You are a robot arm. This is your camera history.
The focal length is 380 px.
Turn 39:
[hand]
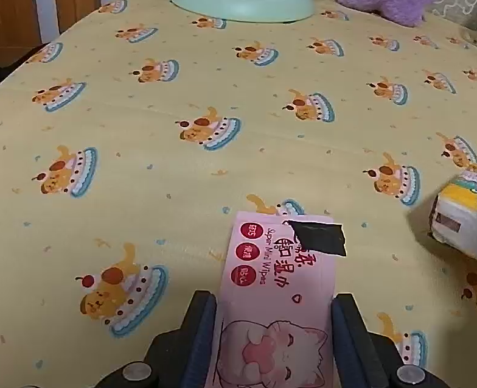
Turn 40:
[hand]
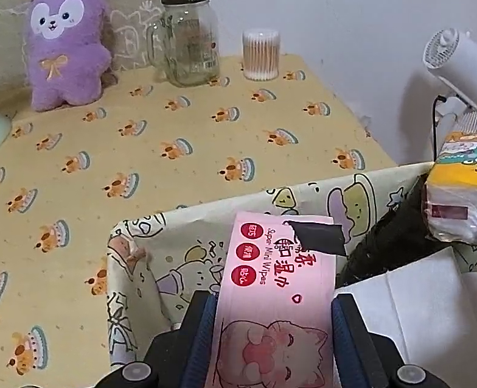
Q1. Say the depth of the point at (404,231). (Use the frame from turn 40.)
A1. Close to 18.0 cm.

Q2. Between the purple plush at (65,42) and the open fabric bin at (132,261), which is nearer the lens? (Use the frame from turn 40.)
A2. The open fabric bin, by the look of it.

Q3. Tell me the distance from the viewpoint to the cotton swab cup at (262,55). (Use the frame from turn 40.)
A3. It's roughly 52.8 cm from the lens.

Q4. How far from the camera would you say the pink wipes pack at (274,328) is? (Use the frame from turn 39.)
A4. Estimated at 11.4 cm.

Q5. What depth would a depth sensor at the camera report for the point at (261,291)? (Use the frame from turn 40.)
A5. Roughly 12.2 cm from the viewpoint.

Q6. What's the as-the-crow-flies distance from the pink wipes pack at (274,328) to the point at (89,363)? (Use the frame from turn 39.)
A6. That's roughly 7.4 cm.

